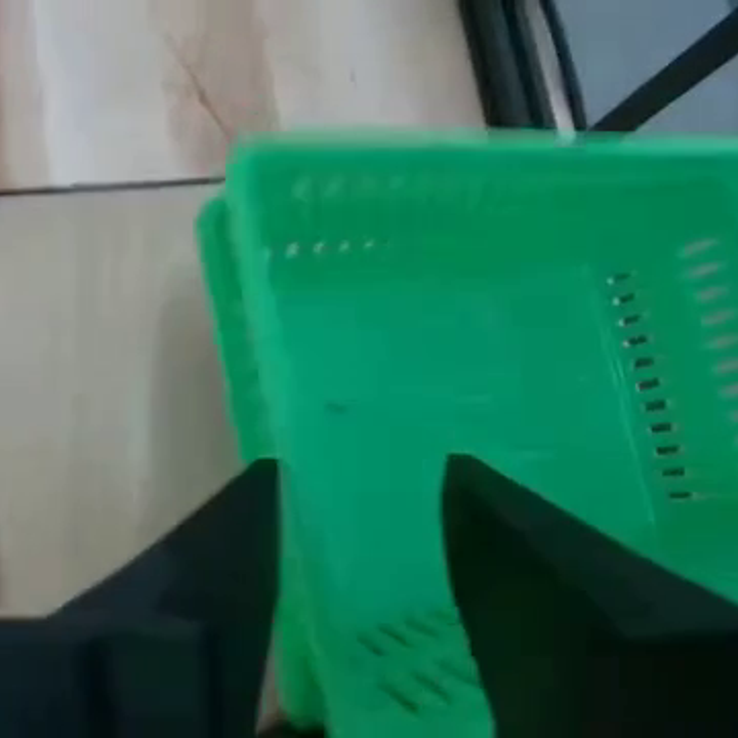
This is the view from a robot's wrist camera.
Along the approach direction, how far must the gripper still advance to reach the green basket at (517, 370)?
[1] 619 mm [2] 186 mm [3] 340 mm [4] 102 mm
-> 4
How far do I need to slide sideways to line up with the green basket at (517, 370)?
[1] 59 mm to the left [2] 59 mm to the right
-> 2
